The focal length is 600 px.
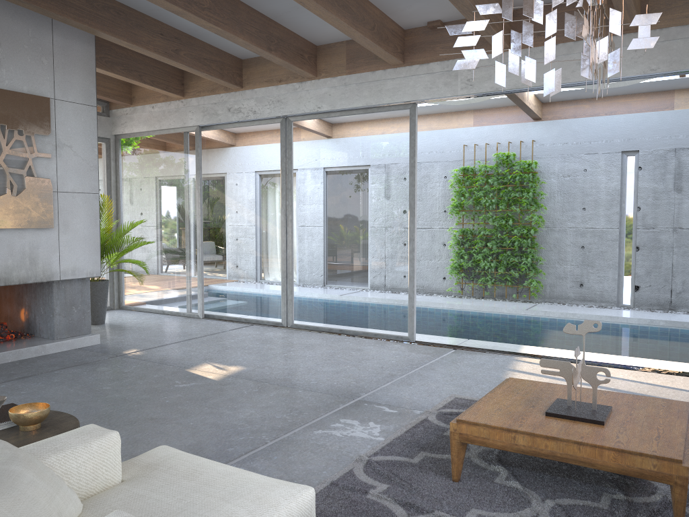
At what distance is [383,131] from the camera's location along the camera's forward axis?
275 inches

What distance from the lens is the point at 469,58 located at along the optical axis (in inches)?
99.9

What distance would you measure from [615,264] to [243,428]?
296 inches

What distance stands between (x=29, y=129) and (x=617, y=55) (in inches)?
221

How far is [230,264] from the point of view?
27.4ft

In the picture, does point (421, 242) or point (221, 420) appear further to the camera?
point (421, 242)

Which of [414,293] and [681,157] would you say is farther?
[681,157]

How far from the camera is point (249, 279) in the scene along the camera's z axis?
8174 mm

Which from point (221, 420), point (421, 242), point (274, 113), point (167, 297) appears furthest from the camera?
point (421, 242)

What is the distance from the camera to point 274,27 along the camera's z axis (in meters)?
6.51

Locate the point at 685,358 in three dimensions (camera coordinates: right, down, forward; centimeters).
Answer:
(365, 107, 637)

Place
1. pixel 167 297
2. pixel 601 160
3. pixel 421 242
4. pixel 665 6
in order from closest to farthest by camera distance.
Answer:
1. pixel 665 6
2. pixel 167 297
3. pixel 601 160
4. pixel 421 242

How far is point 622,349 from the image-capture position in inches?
268

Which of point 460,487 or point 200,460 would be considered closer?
point 200,460

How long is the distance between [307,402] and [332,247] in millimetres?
3068

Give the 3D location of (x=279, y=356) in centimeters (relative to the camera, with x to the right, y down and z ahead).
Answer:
(-67, 102, 620)

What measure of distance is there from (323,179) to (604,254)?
5.05 metres

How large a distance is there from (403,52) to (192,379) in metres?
4.10

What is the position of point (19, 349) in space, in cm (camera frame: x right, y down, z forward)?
(-330, 92, 604)

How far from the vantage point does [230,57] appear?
7.62 m

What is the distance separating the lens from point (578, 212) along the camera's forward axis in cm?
980

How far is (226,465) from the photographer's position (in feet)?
9.04

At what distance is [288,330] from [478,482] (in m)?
4.66
